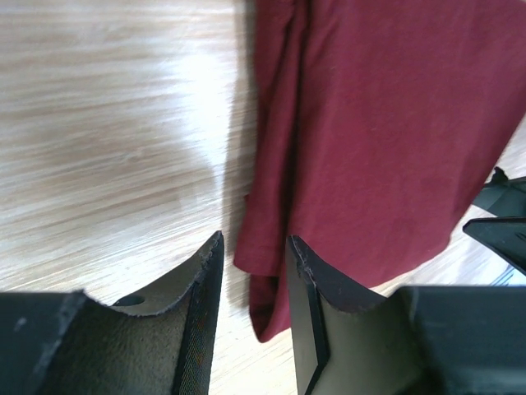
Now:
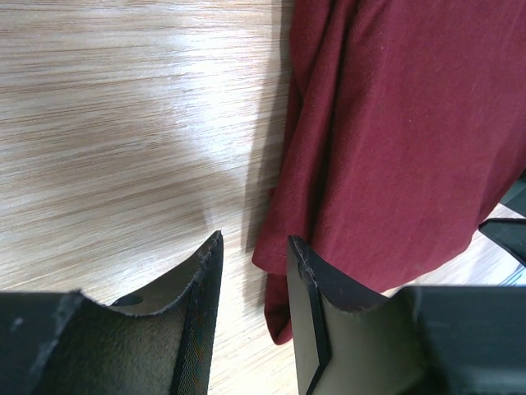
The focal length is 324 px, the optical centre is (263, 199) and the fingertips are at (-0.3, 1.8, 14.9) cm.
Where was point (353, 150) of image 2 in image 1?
[318, 157]
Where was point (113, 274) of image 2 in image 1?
[102, 277]
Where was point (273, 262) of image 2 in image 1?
[252, 264]
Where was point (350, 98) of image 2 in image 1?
[311, 111]
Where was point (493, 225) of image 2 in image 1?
[475, 224]
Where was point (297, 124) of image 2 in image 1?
[265, 136]
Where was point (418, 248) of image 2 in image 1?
[394, 248]
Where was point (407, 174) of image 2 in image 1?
[375, 178]
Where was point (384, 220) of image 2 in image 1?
[356, 221]
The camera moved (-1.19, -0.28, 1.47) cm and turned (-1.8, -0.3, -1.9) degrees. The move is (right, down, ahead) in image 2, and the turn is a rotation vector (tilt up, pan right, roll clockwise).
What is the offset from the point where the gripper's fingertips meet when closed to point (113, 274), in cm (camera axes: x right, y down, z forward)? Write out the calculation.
Match in image 1: (102, 277)
Lens distortion: small
With the camera's turn undone = (102, 277) rotated by (1.8, 0.3, 1.9) degrees = (103, 261)
Shift in y = 261 - 274 = -13 px
Pixels from centre = 261 - 199 = 62 px
Depth = (focal length * move down - pixels from centre * move ahead) / shift = (324 * (-0.28) - 62 * 1.47) / (-13) = (-90.72 - 91.14) / (-13) = -181.86 / (-13) = 14.0 cm
Right of the camera = (x - centre x) * depth / focal length = (113 - 263) * 14.0 / 324 = -6.5 cm
Down from the camera = (y - centre y) * depth / focal length = (274 - 199) * 14.0 / 324 = 3.2 cm
From the fingertips = (right, down, depth) - fingertips = (-6.5, 3.2, 14.0) - (-0.3, 1.8, 14.9) = (-6.2, 1.4, -0.9) cm
If I closed now, would that point be between the fingertips? no
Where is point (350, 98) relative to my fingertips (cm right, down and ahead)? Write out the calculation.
Match in image 1: (311, 111)
Lens distortion: small
With the camera's turn undone = (311, 111) rotated by (1.8, 0.3, 1.9) degrees = (316, 102)
Shift in x = 316 - 350 = -34 px
Pixels from centre = 316 - 263 = 53 px
Depth = (focal length * move right - pixels from centre * move ahead) / shift = (324 * (-1.19) - 53 * 1.47) / (-34) = (-385.56 - 77.91) / (-34) = -463.47 / (-34) = 13.6 cm
Right of the camera = (x - centre x) * depth / focal length = (350 - 263) * 13.6 / 324 = 3.7 cm
Down from the camera = (y - centre y) * depth / focal length = (98 - 199) * 13.6 / 324 = -4.2 cm
From the fingertips = (right, down, depth) - fingertips = (3.7, -4.2, 13.6) - (-0.3, 1.8, 14.9) = (4.0, -6.0, -1.3) cm
If I closed now, would that point be between the fingertips? no
